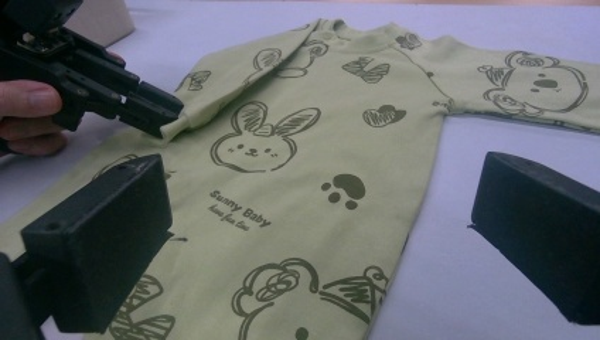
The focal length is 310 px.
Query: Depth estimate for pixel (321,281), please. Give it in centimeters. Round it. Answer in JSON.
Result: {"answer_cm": 16}
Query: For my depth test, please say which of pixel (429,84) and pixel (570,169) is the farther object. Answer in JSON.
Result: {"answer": "pixel (429,84)"}
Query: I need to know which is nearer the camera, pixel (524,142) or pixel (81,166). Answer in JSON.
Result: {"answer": "pixel (524,142)"}
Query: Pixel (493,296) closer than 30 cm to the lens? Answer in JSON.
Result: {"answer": true}
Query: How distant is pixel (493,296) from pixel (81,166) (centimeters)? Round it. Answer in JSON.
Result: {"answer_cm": 31}
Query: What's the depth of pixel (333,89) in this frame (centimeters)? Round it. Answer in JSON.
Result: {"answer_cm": 28}
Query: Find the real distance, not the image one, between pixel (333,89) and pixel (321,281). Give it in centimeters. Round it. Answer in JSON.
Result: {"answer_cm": 18}
